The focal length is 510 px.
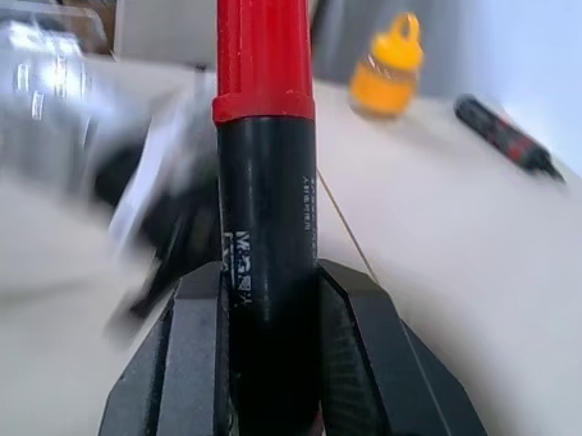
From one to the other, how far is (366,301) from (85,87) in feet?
0.663

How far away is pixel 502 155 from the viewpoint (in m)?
0.669

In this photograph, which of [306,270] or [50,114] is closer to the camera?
[306,270]

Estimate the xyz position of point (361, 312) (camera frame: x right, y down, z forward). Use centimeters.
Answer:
(1.0, 1.4, 7.6)

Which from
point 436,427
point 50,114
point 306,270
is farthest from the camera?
point 50,114

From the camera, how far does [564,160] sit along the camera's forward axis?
28.14 inches

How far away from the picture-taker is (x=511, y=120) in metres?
0.822

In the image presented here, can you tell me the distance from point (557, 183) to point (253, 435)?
2.147ft

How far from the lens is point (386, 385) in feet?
0.209

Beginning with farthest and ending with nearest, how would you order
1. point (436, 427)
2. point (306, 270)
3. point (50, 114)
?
1. point (50, 114)
2. point (306, 270)
3. point (436, 427)

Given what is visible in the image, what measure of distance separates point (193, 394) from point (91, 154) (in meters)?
0.185

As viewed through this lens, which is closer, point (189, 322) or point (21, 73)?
point (189, 322)

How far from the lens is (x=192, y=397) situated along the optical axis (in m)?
0.060

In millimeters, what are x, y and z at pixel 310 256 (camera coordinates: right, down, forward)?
(3, 7, 91)

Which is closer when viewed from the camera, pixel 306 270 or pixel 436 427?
pixel 436 427

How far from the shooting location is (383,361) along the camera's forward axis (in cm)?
6.6

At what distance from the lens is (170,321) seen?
0.074 m

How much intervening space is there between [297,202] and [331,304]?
0.019 metres

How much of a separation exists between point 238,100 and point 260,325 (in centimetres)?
4.0

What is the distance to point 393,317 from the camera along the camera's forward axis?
7.5cm

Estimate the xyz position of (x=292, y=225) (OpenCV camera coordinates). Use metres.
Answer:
(0.000, 0.001, 0.089)

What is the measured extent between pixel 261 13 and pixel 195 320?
2.17 inches

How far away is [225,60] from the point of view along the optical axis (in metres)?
0.093
